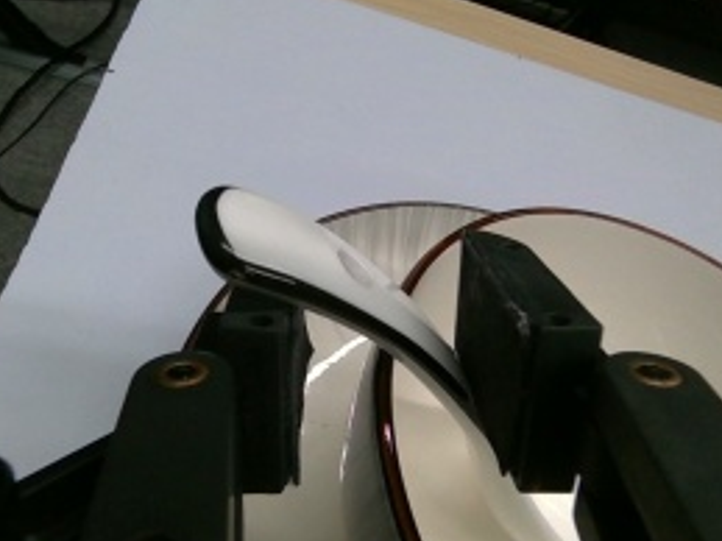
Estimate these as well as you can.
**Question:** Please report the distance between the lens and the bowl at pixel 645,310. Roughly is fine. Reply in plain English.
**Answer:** Close to 6 inches.

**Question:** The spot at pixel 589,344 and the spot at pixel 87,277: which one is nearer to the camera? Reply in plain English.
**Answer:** Closer: the spot at pixel 589,344

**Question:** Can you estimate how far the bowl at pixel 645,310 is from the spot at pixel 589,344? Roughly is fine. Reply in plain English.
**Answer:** Around 3 inches, point to point.

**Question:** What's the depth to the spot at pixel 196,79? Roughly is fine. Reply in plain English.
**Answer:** I'd say 10 inches.

